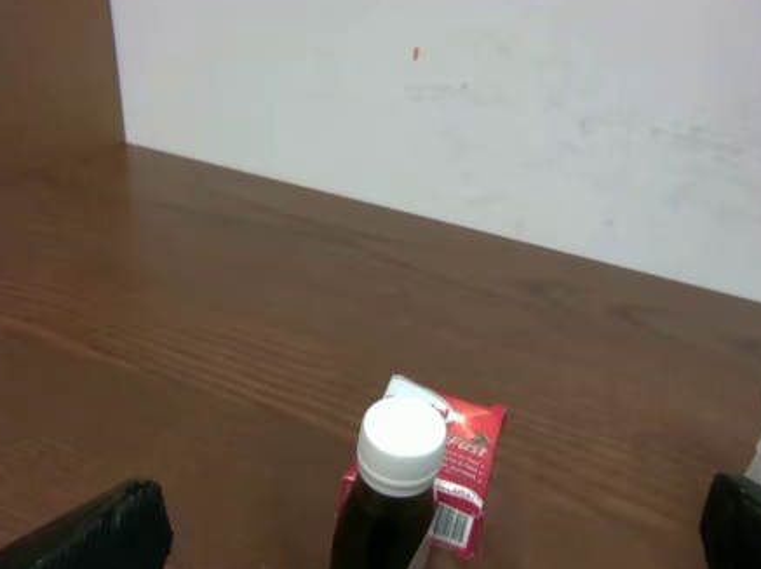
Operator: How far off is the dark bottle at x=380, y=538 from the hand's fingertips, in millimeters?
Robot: Approx. 113 mm
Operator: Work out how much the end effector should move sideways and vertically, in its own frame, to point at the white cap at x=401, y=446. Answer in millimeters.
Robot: 7 mm to the left / 51 mm down
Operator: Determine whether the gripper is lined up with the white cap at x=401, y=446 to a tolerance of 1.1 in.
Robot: No
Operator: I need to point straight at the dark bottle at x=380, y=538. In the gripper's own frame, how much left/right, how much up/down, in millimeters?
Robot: 14 mm to the left / 87 mm down
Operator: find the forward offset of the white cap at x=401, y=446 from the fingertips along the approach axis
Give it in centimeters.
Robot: Approx. 7.6 cm
